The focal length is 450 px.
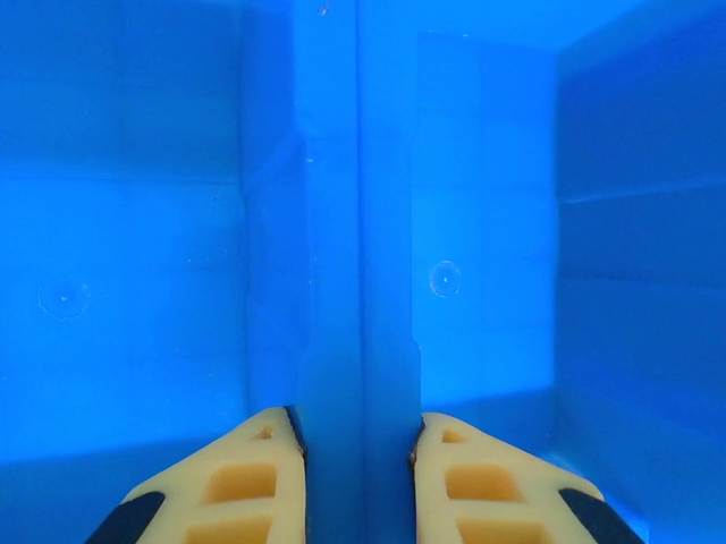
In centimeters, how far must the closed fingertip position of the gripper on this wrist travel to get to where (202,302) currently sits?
10.2

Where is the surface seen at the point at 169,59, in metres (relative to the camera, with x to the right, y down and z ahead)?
(-0.068, -0.078, 0.161)

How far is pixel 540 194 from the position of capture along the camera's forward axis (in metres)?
0.221

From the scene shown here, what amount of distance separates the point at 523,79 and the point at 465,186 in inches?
2.45

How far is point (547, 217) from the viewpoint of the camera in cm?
22.2

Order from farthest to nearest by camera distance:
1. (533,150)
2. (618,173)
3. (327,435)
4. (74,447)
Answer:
(533,150) → (618,173) → (74,447) → (327,435)

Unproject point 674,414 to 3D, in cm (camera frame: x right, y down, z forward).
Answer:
(12.6, 5.6, 17.5)

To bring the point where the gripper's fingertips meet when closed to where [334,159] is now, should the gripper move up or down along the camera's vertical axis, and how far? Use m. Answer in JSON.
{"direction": "up", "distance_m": 0.054}

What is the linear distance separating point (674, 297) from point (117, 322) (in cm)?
21.5

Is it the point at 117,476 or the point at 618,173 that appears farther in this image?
the point at 618,173

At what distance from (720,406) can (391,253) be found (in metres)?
0.160

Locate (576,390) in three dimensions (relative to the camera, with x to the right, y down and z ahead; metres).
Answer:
(0.108, 0.057, 0.217)

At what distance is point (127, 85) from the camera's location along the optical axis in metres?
0.159

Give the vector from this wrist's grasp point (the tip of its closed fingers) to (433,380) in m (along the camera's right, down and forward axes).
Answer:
(0.035, 0.014, 0.112)

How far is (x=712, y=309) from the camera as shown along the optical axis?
0.161 metres

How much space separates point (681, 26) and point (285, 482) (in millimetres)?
208

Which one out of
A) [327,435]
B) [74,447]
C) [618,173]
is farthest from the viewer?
[618,173]

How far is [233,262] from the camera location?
0.173m

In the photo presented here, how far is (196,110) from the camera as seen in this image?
16.6 centimetres

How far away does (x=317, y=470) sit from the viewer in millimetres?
68

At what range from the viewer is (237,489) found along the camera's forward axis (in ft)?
0.217

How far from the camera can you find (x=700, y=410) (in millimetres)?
166

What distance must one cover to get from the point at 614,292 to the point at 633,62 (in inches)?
3.88

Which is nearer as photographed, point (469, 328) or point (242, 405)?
point (242, 405)

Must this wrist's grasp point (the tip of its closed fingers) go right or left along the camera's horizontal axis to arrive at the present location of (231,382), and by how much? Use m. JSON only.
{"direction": "left", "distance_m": 0.049}

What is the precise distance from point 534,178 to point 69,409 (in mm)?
224
